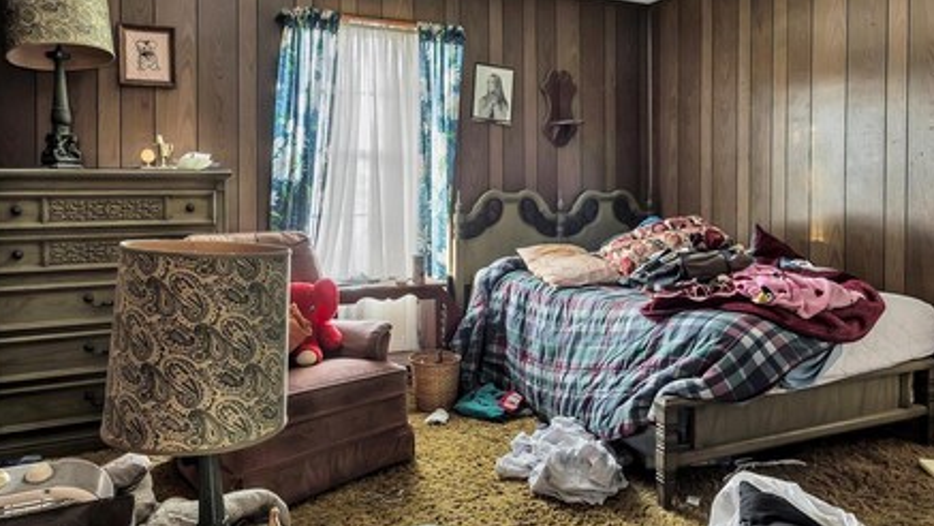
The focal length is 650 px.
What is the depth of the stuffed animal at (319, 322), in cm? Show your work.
Edges: (314, 280), (316, 364)
Real size ≈ 35.9 cm
Apparent size = √((316 − 314)² + (364 − 280)²) = 84 px
Depth = focal length × real size / apparent size = 650 × 35.9 / 84 = 277.8 cm
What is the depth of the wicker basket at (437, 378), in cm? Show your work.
Edges: (432, 350), (432, 412)
Real size ≈ 33.0 cm
Apparent size = 412 − 350 = 62 px
Depth = focal length × real size / apparent size = 650 × 33.0 / 62 = 346.0 cm
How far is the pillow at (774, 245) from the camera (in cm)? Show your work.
Edges: (754, 226), (803, 259)
Real size ≈ 31.2 cm
Apparent size = √((803 − 754)² + (259 − 226)²) = 59 px
Depth = focal length × real size / apparent size = 650 × 31.2 / 59 = 343.7 cm
